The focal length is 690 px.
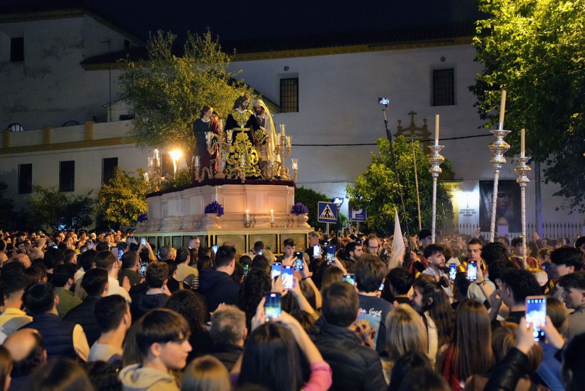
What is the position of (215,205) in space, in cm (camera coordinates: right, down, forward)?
(-207, 26, 1852)

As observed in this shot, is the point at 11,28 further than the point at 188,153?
Yes

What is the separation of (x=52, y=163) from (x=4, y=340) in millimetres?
41136

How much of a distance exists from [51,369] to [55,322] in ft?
7.67

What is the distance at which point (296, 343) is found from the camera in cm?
399

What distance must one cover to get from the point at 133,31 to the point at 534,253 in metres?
44.1

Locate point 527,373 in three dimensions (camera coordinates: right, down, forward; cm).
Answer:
(134, 101, 392)

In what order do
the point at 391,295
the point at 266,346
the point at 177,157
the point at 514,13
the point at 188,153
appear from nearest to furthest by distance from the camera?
1. the point at 266,346
2. the point at 391,295
3. the point at 514,13
4. the point at 177,157
5. the point at 188,153

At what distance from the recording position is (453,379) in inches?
178

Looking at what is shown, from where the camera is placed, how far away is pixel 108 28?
47.1 m

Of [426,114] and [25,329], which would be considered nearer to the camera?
[25,329]

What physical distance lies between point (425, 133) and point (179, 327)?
3504 centimetres

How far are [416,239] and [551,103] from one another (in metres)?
5.24

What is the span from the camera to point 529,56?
60.2ft

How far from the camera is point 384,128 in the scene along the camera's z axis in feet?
128

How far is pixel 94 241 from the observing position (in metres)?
20.7

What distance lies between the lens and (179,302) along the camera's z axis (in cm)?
524

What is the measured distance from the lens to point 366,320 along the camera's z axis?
5307mm

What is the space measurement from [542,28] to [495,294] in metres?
14.2

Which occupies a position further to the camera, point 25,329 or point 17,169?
point 17,169

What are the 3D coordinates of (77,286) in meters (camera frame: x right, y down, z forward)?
(-2.46, 1.05, 7.87)

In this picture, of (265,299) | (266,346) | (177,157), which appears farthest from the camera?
(177,157)

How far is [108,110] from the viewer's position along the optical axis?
4266cm
